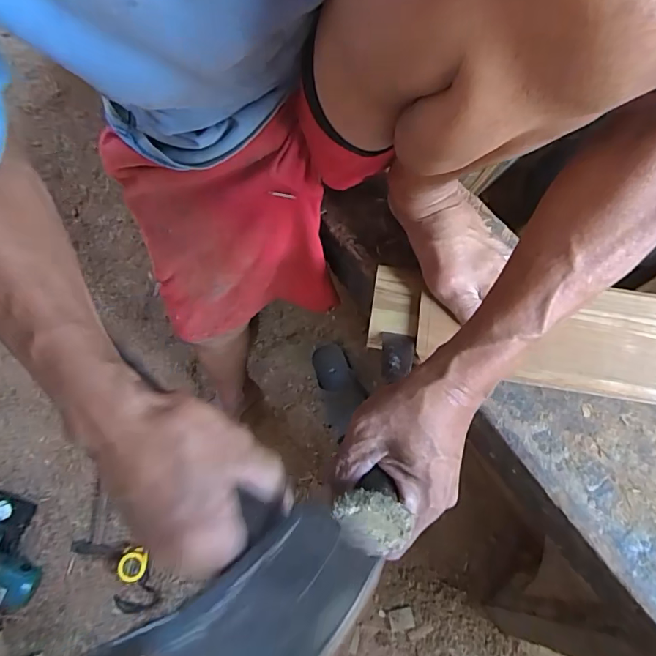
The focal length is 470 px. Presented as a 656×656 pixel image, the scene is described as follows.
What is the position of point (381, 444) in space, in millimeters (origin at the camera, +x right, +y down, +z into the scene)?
(35, 76, 309)

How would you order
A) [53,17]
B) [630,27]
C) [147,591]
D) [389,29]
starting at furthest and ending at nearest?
[147,591]
[53,17]
[389,29]
[630,27]

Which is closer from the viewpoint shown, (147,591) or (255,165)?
(255,165)

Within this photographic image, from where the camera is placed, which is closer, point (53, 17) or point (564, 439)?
point (53, 17)

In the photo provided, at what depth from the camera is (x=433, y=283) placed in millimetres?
483

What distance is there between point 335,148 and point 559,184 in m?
0.190

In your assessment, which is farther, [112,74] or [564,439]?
[564,439]

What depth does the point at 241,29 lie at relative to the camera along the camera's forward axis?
0.260m

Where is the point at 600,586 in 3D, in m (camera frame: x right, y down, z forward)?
(0.274, 0.259, 0.474)

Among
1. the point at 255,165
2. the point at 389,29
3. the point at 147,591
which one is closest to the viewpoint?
the point at 389,29

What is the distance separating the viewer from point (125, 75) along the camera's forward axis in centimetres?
29.4

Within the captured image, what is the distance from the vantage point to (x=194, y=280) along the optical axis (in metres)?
0.629

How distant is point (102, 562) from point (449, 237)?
3.112 ft

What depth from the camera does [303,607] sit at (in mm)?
242

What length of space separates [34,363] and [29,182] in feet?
0.457

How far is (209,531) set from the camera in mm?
254

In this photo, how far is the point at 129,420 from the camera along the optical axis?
0.844 ft

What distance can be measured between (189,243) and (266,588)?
424 millimetres

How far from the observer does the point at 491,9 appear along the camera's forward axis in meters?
0.171

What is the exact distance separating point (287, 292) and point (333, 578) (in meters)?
0.439

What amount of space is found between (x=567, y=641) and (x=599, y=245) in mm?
611

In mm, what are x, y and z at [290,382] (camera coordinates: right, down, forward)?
(-92, 133, 1152)

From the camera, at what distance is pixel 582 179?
306 mm
